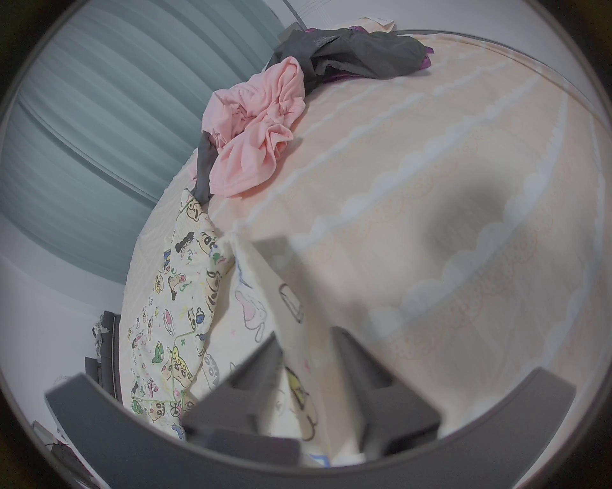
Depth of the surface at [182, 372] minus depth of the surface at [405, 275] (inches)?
1.8 inches
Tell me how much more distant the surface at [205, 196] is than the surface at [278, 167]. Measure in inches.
2.9 inches
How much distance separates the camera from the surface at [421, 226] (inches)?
3.5 inches
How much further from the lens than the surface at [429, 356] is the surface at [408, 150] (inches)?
2.0 inches
